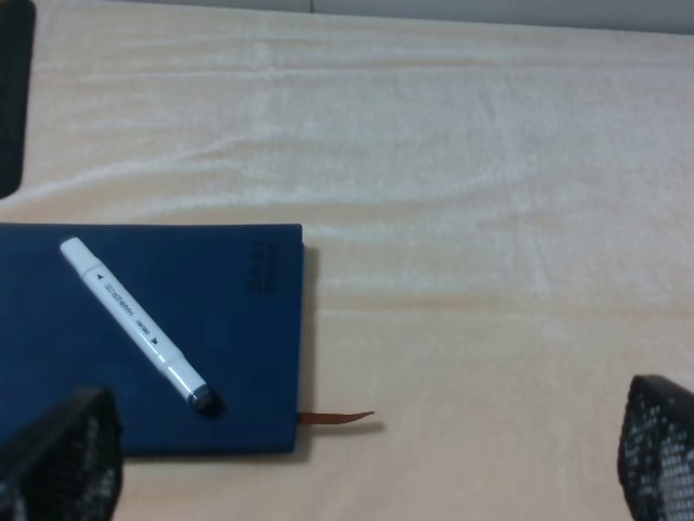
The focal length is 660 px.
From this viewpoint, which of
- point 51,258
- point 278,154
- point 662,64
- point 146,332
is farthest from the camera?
point 662,64

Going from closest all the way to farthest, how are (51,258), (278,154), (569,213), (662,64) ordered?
1. (51,258)
2. (569,213)
3. (278,154)
4. (662,64)

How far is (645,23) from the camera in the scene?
62.9 centimetres

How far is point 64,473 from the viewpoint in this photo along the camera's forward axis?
3.69 inches

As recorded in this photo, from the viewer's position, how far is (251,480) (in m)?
0.359

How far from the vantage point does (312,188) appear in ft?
1.622

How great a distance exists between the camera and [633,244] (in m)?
0.464

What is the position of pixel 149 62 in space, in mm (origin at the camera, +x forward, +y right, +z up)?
(586, -176, 175)

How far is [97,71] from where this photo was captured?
0.577 metres

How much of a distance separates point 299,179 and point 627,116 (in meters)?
0.277

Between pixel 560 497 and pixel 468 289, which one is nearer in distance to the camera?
pixel 560 497

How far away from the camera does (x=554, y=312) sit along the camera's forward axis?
428mm

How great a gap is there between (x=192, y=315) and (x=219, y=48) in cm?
30.1

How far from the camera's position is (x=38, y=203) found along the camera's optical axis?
0.481m

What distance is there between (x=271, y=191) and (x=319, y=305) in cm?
10.9

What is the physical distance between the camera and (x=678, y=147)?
0.527 m

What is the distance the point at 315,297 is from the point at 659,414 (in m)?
0.338

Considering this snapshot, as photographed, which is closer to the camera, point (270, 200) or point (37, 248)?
point (37, 248)

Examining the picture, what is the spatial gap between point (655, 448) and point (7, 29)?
65.9 cm

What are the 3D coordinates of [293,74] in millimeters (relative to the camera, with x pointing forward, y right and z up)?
(579, -49, 163)

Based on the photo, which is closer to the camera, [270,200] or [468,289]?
[468,289]

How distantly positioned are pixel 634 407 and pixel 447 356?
0.298m

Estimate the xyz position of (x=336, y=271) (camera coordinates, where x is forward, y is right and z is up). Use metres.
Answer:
(0.447, -0.009, -0.007)
